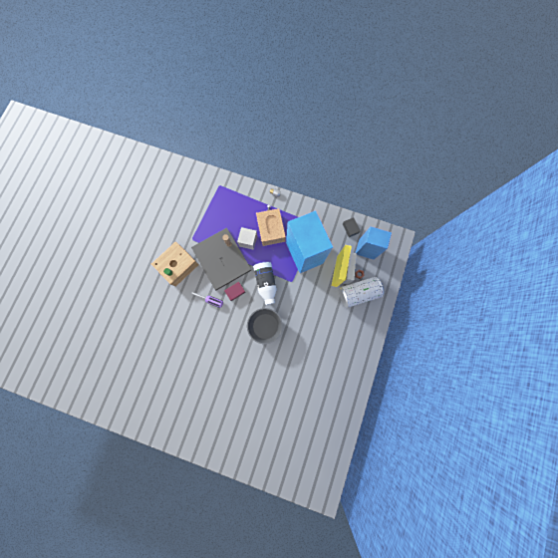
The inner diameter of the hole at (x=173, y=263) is 1 in.
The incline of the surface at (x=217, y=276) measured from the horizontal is 0°.
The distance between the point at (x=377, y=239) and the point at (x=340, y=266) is 5 in.
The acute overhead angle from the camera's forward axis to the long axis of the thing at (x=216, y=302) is 69°.
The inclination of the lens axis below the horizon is 79°.
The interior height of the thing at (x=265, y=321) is 2 in.
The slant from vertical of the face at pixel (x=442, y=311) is 0°.
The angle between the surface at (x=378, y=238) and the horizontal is 0°.
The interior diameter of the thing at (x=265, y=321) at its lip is 4 in.
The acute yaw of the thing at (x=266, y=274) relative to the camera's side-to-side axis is 78°.
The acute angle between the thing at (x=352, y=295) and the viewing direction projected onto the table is 73°.
